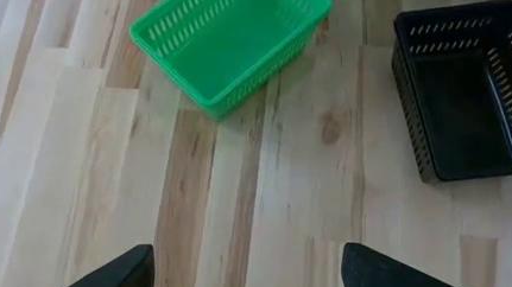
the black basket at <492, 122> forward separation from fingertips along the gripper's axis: 269 millimeters
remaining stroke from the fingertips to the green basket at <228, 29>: 352 millimeters
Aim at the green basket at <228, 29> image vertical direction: up
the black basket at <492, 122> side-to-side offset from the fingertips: 249 millimeters to the right
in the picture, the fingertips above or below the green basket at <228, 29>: below
